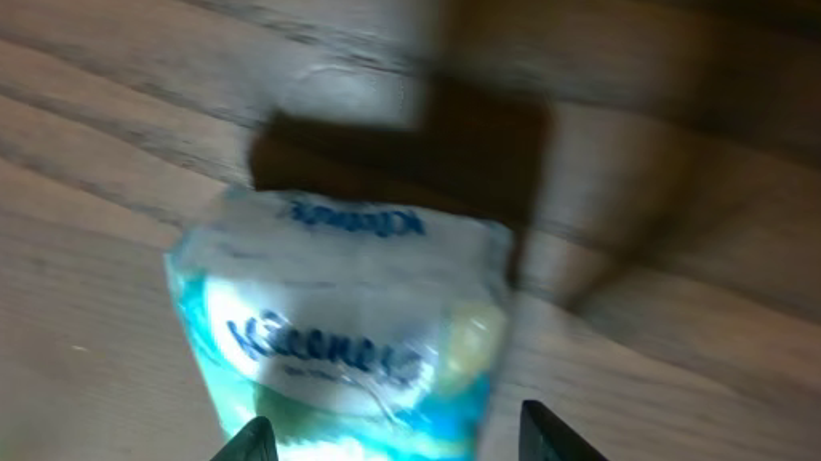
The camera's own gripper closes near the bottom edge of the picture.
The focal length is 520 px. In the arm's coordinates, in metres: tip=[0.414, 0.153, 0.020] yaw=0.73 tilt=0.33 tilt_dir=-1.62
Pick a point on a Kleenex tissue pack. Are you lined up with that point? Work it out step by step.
Kleenex tissue pack: at (340, 295)
Spot straight below the gripper: (381, 450)
Offset right in the image ≈ -0.008 m
Offset up in the image ≈ 0.034 m
Image right, in the arm's axes = (cos(yaw), sin(yaw)) = (cos(0.73), sin(0.73)) = (0.745, 0.667)
Image up, in the arm's axes = (-sin(yaw), cos(yaw)) = (-0.667, 0.745)
Move = offset right × image right + offset up × image up = -0.008 × (0.745, 0.667) + 0.034 × (-0.667, 0.745) = (-0.029, 0.020) m
Goal = tip + move = (0.414, 0.153) + (-0.029, 0.020) = (0.385, 0.173) m
Length of the move = √((-0.029)² + 0.020²) = 0.035 m
Lined up (within 0.02 m)? 0.035 ≥ 0.02, so no
